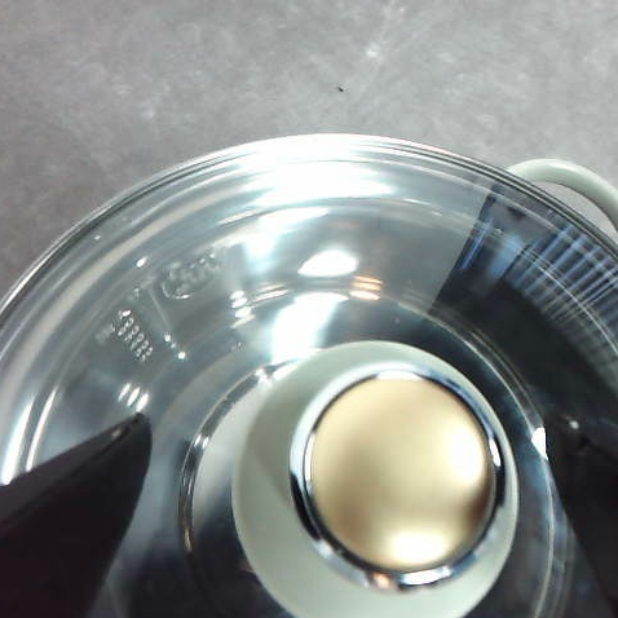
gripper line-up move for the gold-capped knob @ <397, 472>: Right 1.1 cm / down 0.4 cm.
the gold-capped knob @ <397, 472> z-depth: 12.5 cm.
